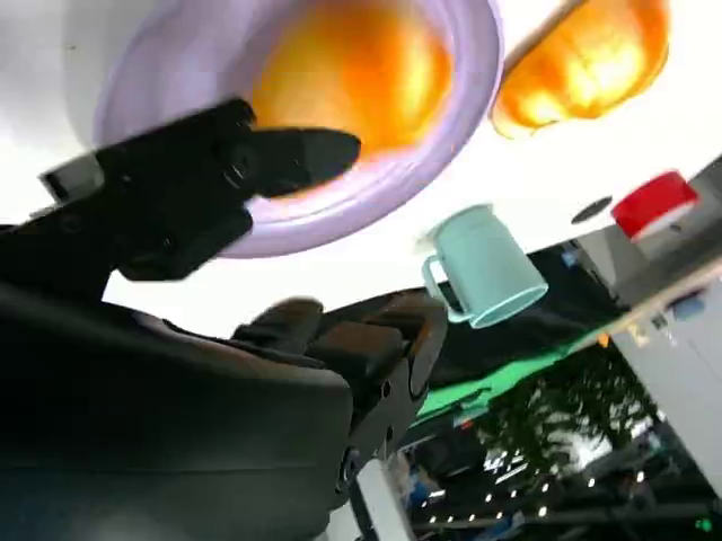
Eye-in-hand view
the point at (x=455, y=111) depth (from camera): 0.26 m
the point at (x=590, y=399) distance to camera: 3.82 m
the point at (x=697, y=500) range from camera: 4.33 m
